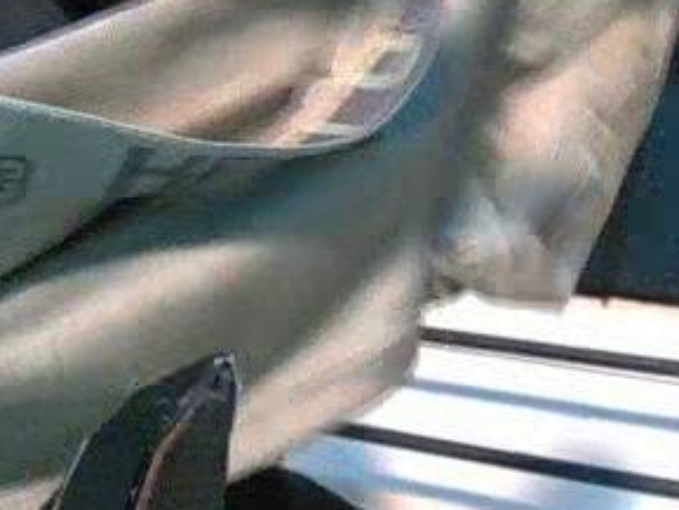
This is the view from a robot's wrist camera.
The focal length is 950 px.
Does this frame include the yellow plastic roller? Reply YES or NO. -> NO
what is distance of the grey-green garment near (x=113, y=299) to the camera
Report lengths in inches. Reply in plain English. -> I'd say 6.9 in.
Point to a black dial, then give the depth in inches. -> I don't see any black dial in this image.
